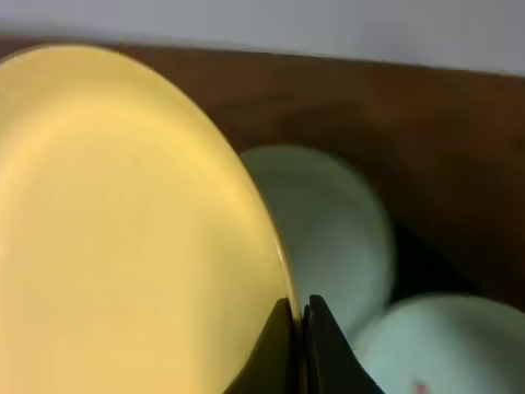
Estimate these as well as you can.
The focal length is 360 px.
the wet yellow plate seen at (117, 279) left-right offset - left 7.0 cm
